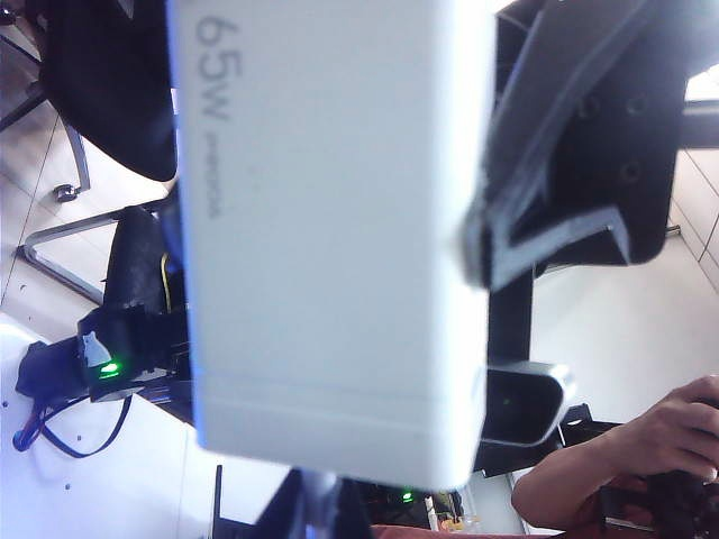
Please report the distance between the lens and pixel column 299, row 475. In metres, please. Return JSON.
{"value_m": 0.087}
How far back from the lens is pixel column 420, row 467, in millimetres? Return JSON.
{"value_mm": 77}
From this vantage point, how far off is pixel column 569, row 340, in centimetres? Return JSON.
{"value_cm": 377.4}
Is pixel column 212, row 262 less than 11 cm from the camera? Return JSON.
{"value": true}
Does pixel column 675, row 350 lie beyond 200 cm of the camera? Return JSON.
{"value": true}
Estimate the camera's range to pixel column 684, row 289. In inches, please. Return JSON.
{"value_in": 152.1}
